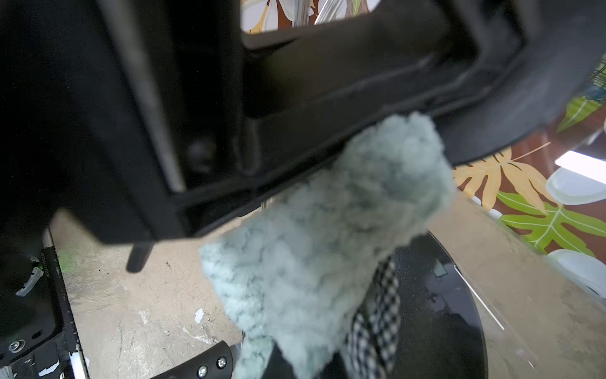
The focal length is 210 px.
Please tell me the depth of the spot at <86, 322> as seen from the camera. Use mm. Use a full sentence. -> The distance from the camera to the spot at <86, 322> is 290 mm.
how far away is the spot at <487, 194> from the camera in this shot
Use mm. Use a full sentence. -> The spot at <487, 194> lies at roughly 519 mm from the camera.
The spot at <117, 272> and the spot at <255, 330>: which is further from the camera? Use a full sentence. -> Of the spot at <117, 272> and the spot at <255, 330>, the camera is farther from the spot at <117, 272>.
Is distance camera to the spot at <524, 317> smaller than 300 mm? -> No
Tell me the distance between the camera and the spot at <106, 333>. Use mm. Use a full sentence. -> Looking through the camera, the spot at <106, 333> is about 286 mm away.
